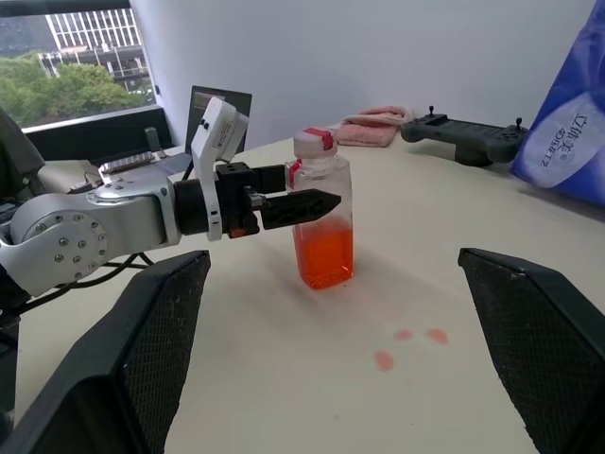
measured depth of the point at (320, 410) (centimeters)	27.9
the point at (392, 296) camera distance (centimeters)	38.3
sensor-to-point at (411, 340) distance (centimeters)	33.1
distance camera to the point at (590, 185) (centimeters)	45.0
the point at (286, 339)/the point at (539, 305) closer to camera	point at (539, 305)
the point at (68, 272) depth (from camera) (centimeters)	27.7
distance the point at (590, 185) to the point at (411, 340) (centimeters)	32.0
